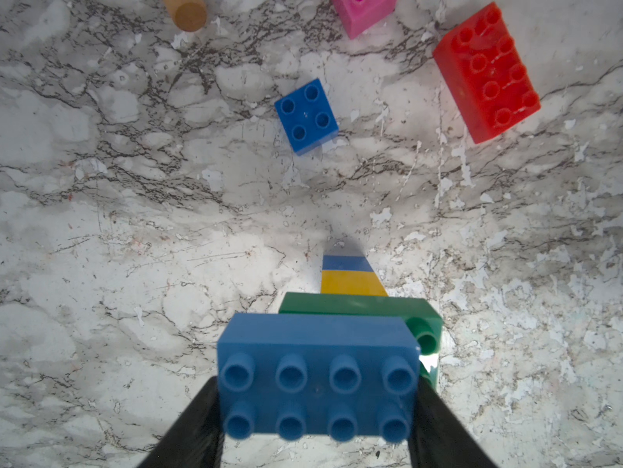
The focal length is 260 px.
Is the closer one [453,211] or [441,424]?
[441,424]

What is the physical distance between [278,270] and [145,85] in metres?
0.16

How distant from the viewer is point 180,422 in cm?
7.0

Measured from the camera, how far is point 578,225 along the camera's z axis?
181 millimetres

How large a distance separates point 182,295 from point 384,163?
0.18 m

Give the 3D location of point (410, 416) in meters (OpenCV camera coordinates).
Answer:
(0.029, 0.051, 0.077)

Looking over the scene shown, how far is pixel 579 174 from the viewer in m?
0.18

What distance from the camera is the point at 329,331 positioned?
8.5 centimetres

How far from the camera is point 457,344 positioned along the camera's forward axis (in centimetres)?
19.9

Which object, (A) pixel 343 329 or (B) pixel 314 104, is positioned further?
(B) pixel 314 104

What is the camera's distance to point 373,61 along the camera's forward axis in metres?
0.18

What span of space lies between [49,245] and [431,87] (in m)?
0.31

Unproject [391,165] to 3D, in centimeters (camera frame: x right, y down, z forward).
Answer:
(5.6, -4.4, 18.4)

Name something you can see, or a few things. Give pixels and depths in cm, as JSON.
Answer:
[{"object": "light-blue brick", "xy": [317, 377], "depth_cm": 7.9}, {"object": "bench", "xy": [95, 243], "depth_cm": 20.6}, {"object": "loose dark-blue brick", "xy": [307, 116], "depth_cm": 16.3}]

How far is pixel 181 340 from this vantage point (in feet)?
0.70

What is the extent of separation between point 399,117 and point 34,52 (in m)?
0.26

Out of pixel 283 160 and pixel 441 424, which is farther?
pixel 283 160

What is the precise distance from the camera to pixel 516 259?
187 millimetres
